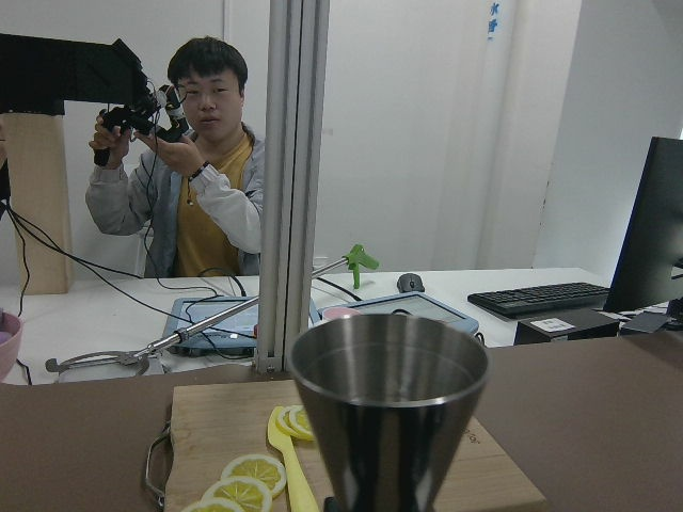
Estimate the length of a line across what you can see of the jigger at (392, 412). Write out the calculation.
True span ≈ 4.5 cm
Opposite edges: (306, 412), (474, 412)
Apparent span = 474 - 306 = 168 px
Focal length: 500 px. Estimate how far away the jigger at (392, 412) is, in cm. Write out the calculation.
Distance from the camera = focal length * true span / apparent span = 500 * 4.5 / 168 = 13.4 cm
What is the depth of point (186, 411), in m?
0.528
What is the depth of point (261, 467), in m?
0.447
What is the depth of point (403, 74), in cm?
261.3
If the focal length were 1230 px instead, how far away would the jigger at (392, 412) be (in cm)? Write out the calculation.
Distance from the camera = focal length * true span / apparent span = 1230 * 4.5 / 168 = 32.9 cm
